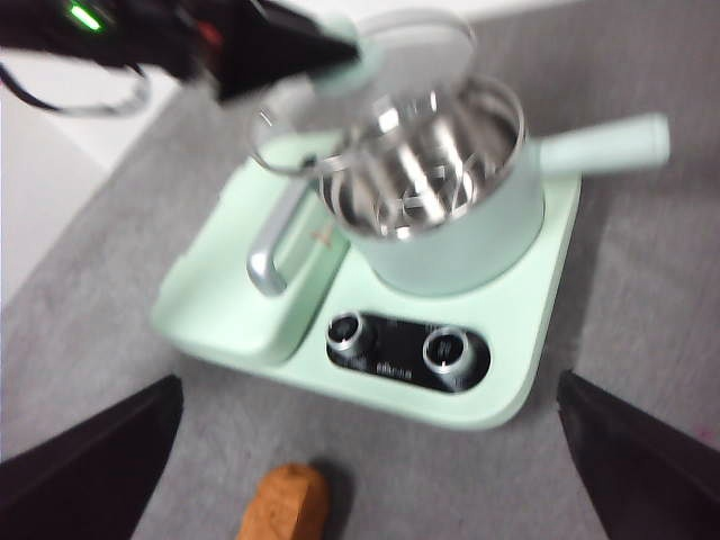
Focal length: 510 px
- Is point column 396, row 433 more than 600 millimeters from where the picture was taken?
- No
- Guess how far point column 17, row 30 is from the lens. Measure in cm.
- It's 26.1 centimeters away.
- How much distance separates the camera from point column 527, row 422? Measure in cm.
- About 36.8 centimeters.
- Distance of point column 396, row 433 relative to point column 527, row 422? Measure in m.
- Around 0.102 meters, point to point.
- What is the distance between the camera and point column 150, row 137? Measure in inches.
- Somewhere near 37.2 inches.
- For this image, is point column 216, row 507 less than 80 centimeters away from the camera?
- Yes
